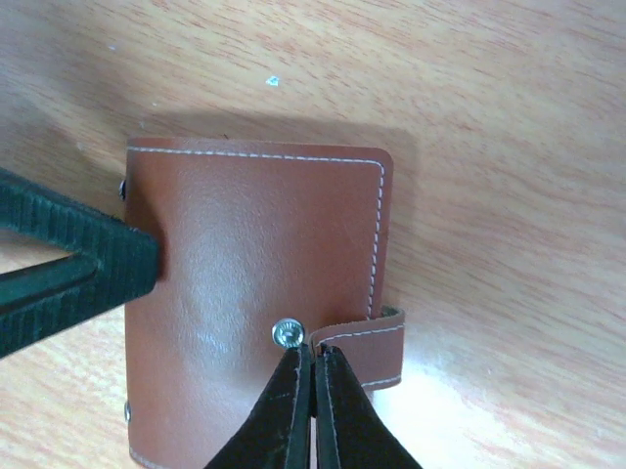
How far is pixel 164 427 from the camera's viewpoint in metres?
0.116

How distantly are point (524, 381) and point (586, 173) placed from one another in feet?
0.211

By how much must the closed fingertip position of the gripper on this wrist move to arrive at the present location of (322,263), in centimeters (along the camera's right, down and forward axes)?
(0.3, -2.6, 0.6)

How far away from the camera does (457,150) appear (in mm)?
109

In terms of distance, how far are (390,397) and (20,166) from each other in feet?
0.478

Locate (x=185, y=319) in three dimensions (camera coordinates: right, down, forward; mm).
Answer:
(-35, 25, 109)

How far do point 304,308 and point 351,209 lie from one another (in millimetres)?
29

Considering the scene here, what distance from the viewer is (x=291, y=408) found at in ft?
0.211

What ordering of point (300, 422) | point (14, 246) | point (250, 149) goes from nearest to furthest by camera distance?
point (300, 422) < point (250, 149) < point (14, 246)

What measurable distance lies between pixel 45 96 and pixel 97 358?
91mm

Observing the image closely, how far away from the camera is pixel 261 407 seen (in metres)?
0.064

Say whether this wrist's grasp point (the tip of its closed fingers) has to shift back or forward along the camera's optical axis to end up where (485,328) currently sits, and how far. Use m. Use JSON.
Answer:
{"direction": "forward", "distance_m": 0.021}

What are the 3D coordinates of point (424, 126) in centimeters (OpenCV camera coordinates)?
(3.3, -3.0, 10.9)

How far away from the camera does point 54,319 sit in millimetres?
87

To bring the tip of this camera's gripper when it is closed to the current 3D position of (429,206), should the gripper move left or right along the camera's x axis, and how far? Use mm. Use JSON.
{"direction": "right", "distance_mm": 34}

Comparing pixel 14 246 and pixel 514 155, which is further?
pixel 14 246

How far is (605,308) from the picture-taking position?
111mm

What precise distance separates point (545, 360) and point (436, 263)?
45 mm

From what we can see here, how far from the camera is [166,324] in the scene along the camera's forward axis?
0.362 feet

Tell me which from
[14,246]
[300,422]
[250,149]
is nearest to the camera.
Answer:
[300,422]

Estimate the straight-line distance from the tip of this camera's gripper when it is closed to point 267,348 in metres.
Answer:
0.016

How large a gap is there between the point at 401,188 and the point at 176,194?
0.063 m

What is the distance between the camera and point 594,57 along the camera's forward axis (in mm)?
101

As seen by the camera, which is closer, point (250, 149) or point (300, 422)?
point (300, 422)

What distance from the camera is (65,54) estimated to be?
0.394ft

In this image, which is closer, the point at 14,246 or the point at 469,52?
the point at 469,52

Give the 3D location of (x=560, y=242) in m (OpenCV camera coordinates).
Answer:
(0.072, 0.003, 0.109)
